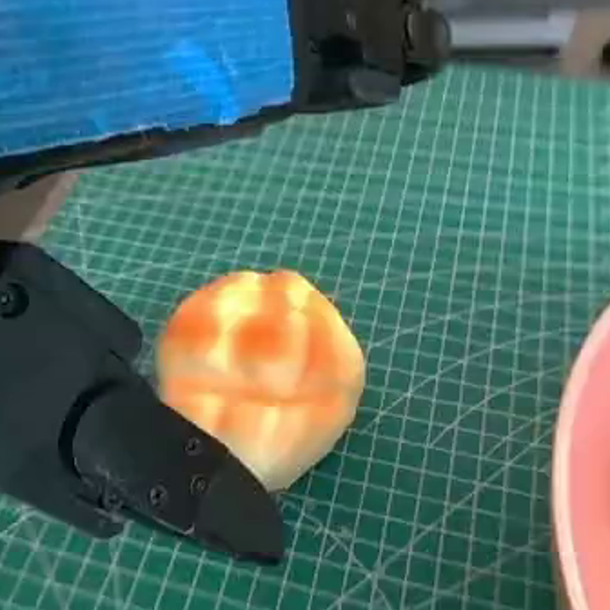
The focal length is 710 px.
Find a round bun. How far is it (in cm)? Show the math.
Location: (262, 354)
Endpoints: (186, 298), (344, 432)
Apparent size = √((344 − 186)² + (432 − 298)²) = 207 px
Actual size ≈ 7.1 cm
Distance = focal length × actual size ÷ apparent size = 710 × 7.1 ÷ 207 = 24.4 cm
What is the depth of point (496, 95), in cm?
39.4
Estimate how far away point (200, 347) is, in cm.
23.4
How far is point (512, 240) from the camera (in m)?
0.326
